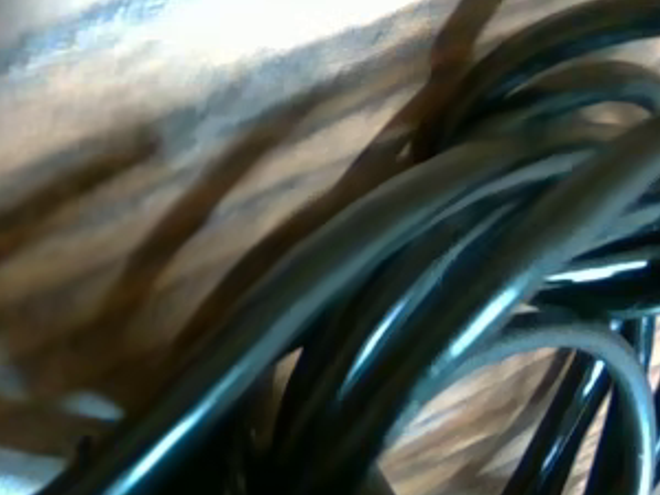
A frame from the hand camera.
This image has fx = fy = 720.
the spot at (x=621, y=350) camera depth:
9.1 cm.
distance from camera to the spot at (x=625, y=359):
9.3 cm.
measured depth of the spot at (x=291, y=405):
7.1 cm.
depth of the spot at (x=559, y=201):
6.5 cm.
